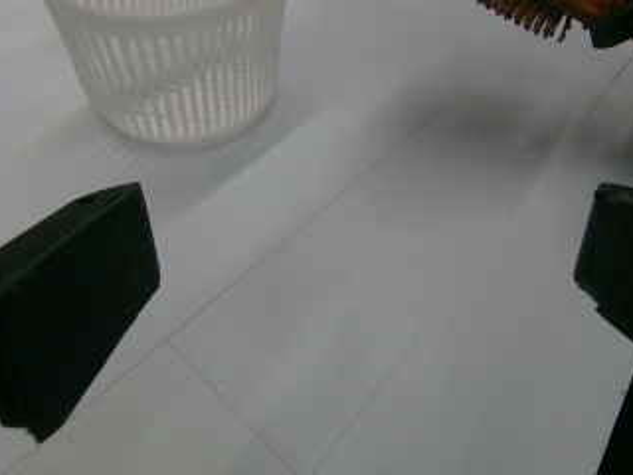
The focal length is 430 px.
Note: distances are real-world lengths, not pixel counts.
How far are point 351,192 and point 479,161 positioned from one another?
0.359 feet

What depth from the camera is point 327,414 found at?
0.205m

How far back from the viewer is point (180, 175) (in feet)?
0.876

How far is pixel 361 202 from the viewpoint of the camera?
0.910ft

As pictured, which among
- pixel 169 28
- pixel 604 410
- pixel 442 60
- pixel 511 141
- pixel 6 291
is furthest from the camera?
pixel 442 60

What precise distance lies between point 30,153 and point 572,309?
1.118ft

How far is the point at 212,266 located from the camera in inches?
9.37

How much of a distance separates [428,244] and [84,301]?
225 millimetres

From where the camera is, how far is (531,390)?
8.89 inches

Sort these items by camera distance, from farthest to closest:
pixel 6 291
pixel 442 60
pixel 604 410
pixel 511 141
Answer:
pixel 442 60 → pixel 511 141 → pixel 604 410 → pixel 6 291

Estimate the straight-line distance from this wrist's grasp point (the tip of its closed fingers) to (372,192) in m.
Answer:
0.180

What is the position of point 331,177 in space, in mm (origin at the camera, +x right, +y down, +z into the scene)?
(10, -40, 285)

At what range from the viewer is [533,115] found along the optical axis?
35.8 cm

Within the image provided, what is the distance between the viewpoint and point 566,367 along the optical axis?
23.7cm

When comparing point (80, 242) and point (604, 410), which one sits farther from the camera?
point (604, 410)

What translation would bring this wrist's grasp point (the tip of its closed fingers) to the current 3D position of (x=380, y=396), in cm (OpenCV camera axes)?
(2.3, 8.4, 10.6)

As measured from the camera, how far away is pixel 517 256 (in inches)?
10.78

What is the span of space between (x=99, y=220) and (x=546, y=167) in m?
0.337

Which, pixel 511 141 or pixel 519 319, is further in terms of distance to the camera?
pixel 511 141

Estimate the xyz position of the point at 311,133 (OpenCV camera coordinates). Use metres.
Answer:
(-0.003, -0.073, 0.304)

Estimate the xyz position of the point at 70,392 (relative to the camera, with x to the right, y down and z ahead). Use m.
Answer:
(-0.038, 0.024, 0.068)

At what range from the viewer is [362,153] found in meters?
0.301

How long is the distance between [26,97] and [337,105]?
20.5 centimetres

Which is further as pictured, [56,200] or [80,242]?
[56,200]

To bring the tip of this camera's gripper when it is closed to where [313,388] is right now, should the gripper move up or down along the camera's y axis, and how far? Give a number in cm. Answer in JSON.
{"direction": "down", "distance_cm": 7.9}

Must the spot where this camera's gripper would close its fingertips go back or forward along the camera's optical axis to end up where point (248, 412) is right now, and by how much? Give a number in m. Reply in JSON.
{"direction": "forward", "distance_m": 0.093}

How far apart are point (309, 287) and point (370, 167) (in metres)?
0.103
